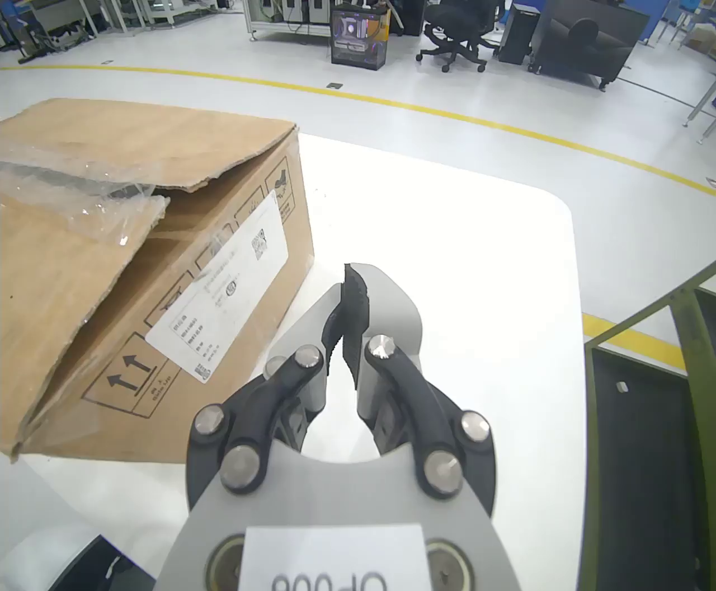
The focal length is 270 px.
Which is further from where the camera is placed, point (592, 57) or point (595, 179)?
point (592, 57)

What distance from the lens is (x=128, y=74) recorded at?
2.27 m

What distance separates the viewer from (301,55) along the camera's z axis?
2.48 metres

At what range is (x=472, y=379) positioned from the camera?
0.26m

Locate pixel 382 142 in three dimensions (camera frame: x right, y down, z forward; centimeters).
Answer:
(21.3, -89.7, 163.5)

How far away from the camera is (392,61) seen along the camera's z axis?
2441 mm

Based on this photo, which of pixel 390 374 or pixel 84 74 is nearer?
pixel 390 374

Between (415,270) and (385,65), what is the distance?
9.476 ft

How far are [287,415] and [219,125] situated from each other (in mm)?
215

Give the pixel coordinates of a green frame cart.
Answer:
[644, 425]

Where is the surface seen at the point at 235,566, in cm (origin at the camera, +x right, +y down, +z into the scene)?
(-2.3, 5.6, 5.0)

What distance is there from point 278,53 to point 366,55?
0.91m

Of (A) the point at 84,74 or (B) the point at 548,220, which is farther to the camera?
(A) the point at 84,74

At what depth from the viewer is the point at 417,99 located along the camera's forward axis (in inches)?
78.60

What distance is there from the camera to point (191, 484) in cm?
6.0

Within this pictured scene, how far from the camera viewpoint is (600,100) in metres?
2.18

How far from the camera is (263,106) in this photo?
1878 millimetres

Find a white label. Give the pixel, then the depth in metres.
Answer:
(218, 285), 0.171 metres

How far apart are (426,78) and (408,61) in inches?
16.29
